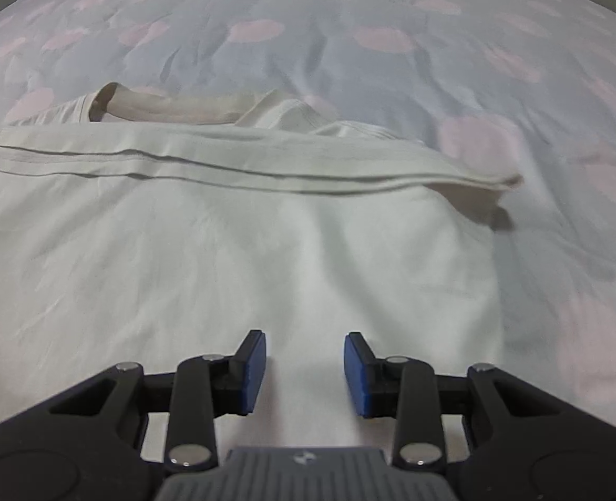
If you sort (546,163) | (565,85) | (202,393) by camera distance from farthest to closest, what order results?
(565,85)
(546,163)
(202,393)

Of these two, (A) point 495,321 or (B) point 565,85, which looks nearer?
(A) point 495,321

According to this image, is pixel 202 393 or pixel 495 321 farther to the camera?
pixel 495 321

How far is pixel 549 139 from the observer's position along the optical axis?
11.16 inches

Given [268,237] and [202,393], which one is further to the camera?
[268,237]

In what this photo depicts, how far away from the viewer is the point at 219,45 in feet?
1.179

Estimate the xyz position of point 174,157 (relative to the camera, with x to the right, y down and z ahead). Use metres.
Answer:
(-0.093, -0.064, 0.254)

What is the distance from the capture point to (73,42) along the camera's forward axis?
0.401m

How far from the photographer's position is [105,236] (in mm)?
217

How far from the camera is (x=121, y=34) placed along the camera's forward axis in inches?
15.69

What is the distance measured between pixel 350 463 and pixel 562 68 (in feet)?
1.650

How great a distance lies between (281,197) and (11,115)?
1.070 ft

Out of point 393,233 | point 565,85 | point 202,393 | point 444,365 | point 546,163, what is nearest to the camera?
point 202,393

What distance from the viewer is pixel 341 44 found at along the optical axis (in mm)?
354

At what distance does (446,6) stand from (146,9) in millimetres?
429

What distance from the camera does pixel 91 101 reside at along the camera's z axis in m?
0.292

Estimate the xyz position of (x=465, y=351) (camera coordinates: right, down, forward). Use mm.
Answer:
(78, 50, 177)

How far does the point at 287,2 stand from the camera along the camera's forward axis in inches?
16.92

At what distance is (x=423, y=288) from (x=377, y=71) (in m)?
0.221

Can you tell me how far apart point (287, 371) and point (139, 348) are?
0.253 ft

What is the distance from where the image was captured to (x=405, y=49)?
351mm

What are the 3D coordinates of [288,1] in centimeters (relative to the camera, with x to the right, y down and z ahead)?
(-2.5, -32.7, 43.5)

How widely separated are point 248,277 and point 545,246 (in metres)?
0.194
